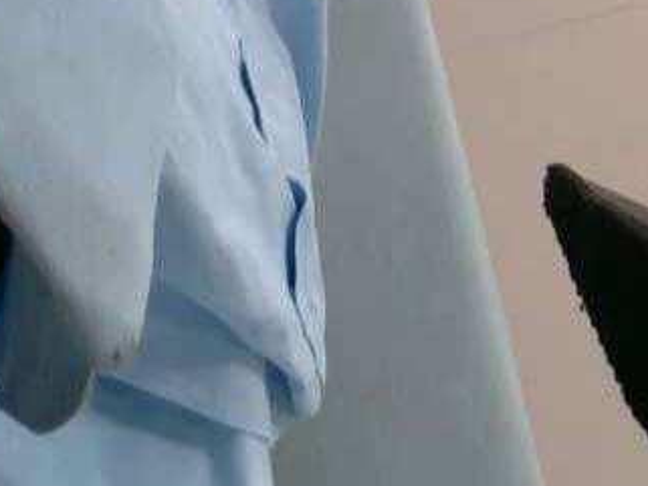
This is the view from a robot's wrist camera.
**Question:** Less than 50 in between the lens and the spot at (x=412, y=359)?
1) No
2) Yes
**Answer:** 2) Yes

**Question:** Guess how far the spot at (x=507, y=13) is from the lens.
1) 16.6 in
2) 74.0 in
3) 35.1 in
**Answer:** 3) 35.1 in

**Question:** Check which of the spot at (x=638, y=41) and the spot at (x=344, y=55) is farther from the camera.
1) the spot at (x=344, y=55)
2) the spot at (x=638, y=41)
**Answer:** 2) the spot at (x=638, y=41)

**Question:** If I'm looking through this camera, how far away is the spot at (x=364, y=327)?
1) 24.8 in
2) 7.4 in
3) 13.6 in
**Answer:** 1) 24.8 in

